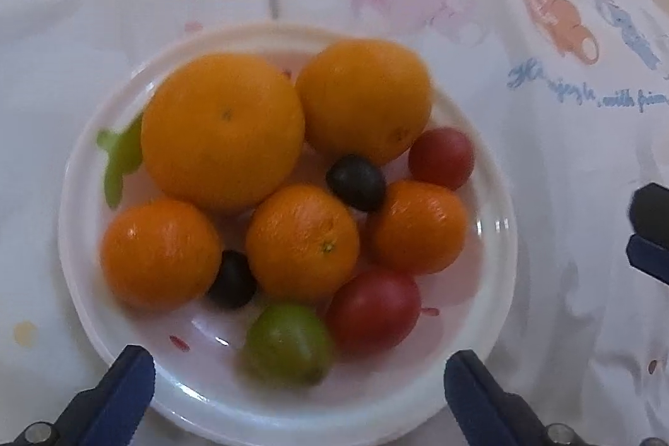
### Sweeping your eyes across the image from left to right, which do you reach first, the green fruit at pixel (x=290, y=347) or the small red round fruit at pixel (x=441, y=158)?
the green fruit

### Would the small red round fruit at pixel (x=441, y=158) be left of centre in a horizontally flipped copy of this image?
yes

